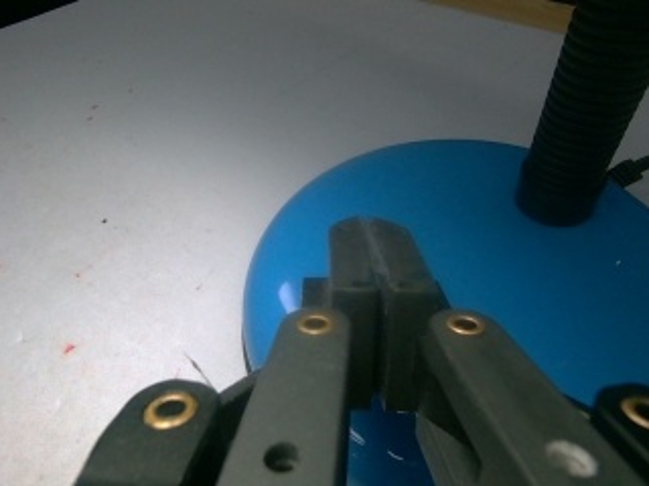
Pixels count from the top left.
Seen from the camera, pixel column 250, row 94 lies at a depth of 26.0cm.
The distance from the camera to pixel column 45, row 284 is 17.3cm.
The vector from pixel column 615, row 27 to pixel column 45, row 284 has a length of 20.1cm.
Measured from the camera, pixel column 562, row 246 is 13.2cm away.
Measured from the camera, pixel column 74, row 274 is 17.6cm away.
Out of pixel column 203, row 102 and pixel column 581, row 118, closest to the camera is pixel column 581, row 118.
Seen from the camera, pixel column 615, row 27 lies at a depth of 9.7cm.
